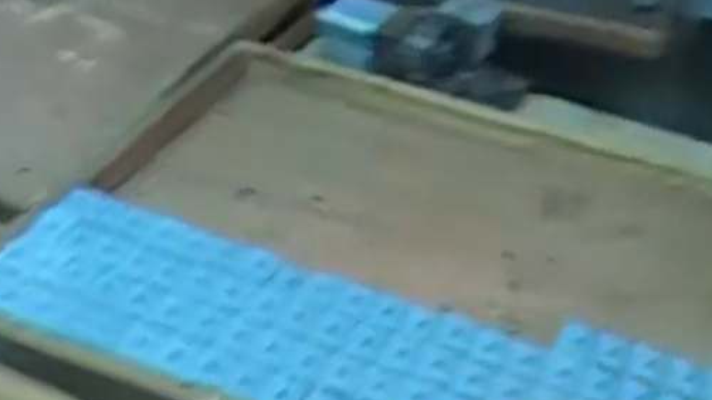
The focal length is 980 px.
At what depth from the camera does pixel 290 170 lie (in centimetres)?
83.3

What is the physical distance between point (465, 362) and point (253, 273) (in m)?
0.15

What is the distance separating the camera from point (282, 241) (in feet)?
2.38

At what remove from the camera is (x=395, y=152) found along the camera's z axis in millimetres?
842

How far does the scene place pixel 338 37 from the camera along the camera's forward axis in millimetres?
976

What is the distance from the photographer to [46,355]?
575 mm

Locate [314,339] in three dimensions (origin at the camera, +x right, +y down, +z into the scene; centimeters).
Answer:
(-2.6, 8.7, 60.6)

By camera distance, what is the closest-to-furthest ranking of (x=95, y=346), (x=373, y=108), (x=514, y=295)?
(x=95, y=346)
(x=514, y=295)
(x=373, y=108)

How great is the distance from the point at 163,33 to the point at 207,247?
0.39 m

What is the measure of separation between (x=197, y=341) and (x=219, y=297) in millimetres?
39

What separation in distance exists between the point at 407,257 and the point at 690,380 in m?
0.23

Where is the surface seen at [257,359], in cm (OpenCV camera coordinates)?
(-5.9, 9.6, 59.1)

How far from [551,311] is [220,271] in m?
0.23

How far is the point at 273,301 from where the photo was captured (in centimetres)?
62.1

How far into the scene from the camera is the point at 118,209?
694mm

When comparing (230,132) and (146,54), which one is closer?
(230,132)

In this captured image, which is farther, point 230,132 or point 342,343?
point 230,132

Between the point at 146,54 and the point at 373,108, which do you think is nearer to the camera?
the point at 373,108

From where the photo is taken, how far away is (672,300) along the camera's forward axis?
2.290 ft

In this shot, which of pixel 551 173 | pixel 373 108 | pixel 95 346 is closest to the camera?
pixel 95 346

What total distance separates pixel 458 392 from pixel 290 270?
0.483 ft

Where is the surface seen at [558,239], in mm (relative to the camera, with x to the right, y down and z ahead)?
(155, 30, 747)

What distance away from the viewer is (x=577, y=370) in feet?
1.95
